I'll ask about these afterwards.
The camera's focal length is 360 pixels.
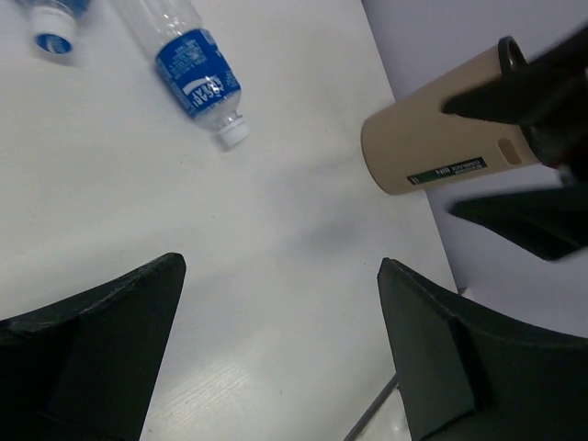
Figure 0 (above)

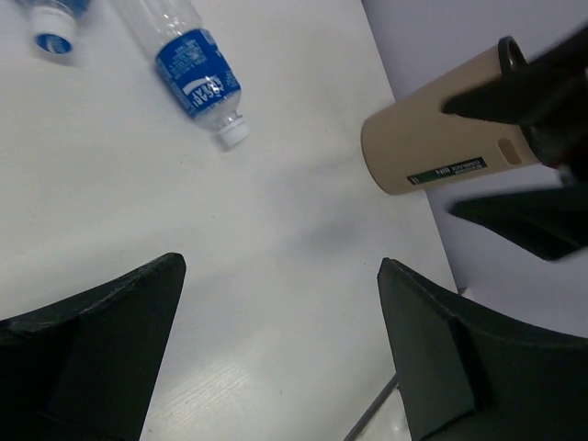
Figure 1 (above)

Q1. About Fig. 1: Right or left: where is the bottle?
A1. left

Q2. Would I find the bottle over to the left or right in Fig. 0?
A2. left

